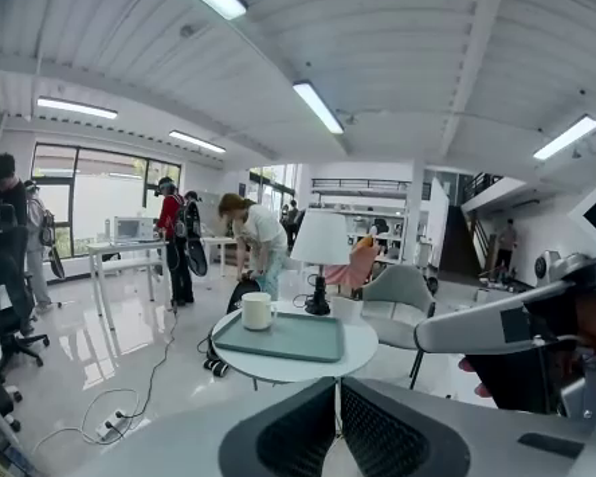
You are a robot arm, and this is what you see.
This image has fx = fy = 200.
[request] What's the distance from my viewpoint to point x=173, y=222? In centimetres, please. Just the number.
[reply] 220.7
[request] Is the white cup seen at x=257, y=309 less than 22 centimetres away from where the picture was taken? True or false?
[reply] False.
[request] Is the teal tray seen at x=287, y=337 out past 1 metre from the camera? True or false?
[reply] False.
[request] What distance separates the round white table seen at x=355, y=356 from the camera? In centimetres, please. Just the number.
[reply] 42.2
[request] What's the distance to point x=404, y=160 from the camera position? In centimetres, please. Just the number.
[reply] 370.5
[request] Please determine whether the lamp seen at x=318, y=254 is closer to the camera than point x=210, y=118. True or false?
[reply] True.
